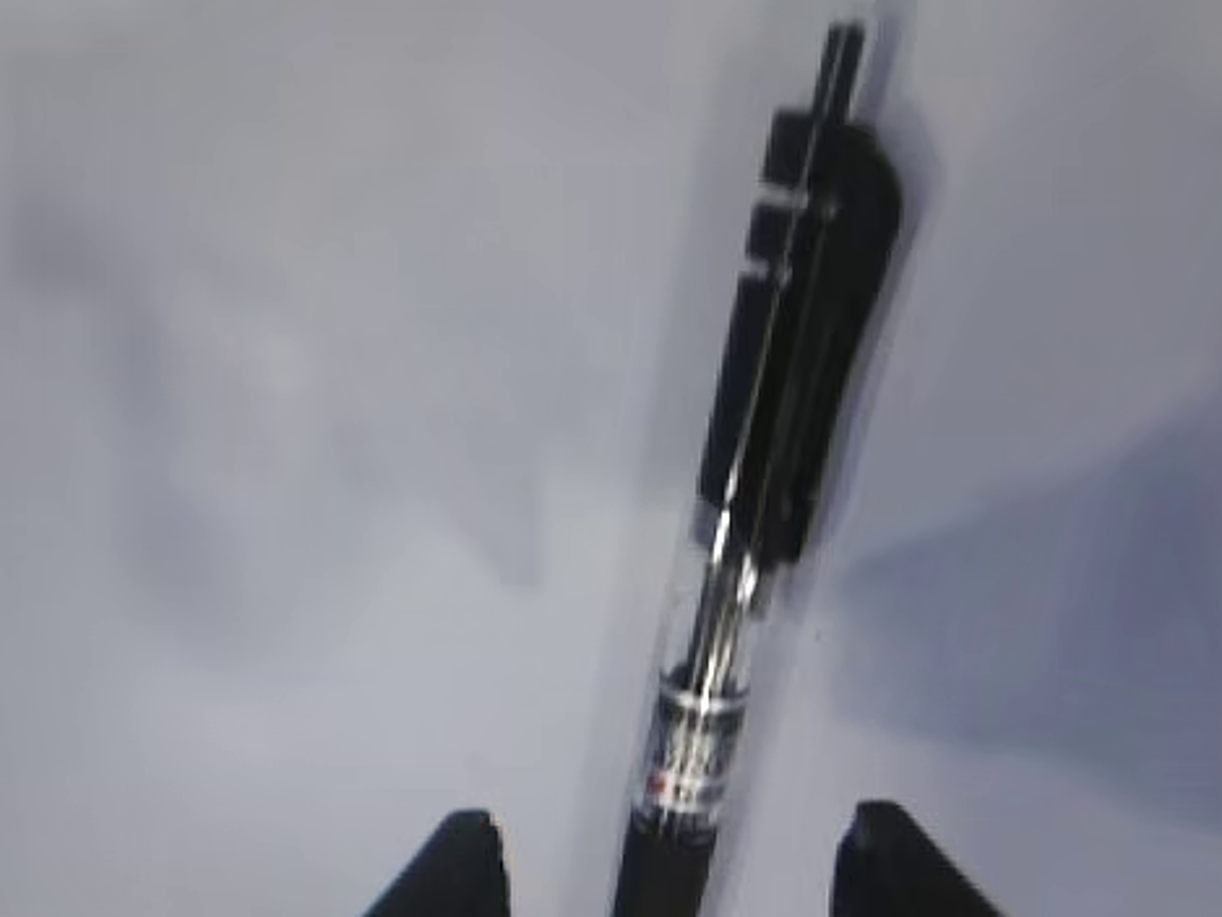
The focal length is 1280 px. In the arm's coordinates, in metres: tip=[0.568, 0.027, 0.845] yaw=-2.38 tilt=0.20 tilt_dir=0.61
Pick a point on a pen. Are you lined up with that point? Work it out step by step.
Pen: at (827, 214)
Going straight down, the gripper lands at: (715, 660)
Offset right in the picture: about 0.010 m
Offset up in the picture: about 0.053 m
Picture right, in the arm's axes = (cos(yaw), sin(yaw)) = (cos(-2.38), sin(-2.38)) = (-0.724, -0.690)
Picture up, in the arm's axes = (-sin(yaw), cos(yaw)) = (0.690, -0.724)
Move = offset right * picture right + offset up * picture up = 0.010 * (-0.724, -0.690) + 0.053 * (0.690, -0.724) = (0.029, -0.045) m
Goal = tip + move = (0.568, 0.027) + (0.029, -0.045) = (0.597, -0.018) m
Length of the move = sqrt(0.029^2 + (-0.045)^2) = 0.054 m
Lined up (within 0.02 m)? 0.054 >= 0.02, so no
